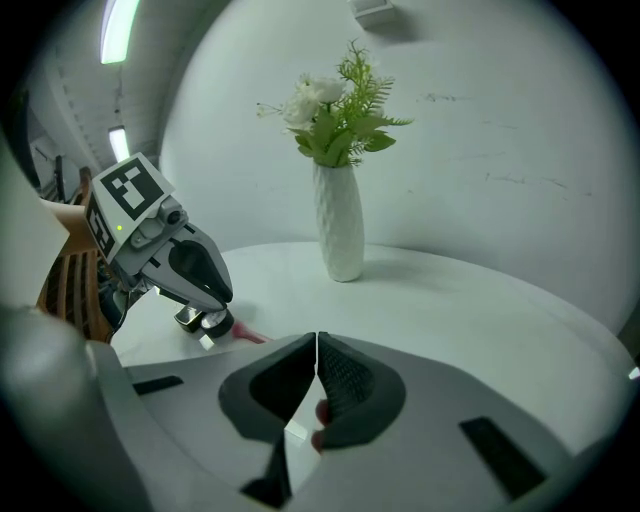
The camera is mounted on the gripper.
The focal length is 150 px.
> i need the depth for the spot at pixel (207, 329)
17cm
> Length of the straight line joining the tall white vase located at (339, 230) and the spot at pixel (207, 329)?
23cm
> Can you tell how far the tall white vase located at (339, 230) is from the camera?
21cm
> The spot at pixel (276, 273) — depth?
32cm
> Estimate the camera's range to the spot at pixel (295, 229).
50cm
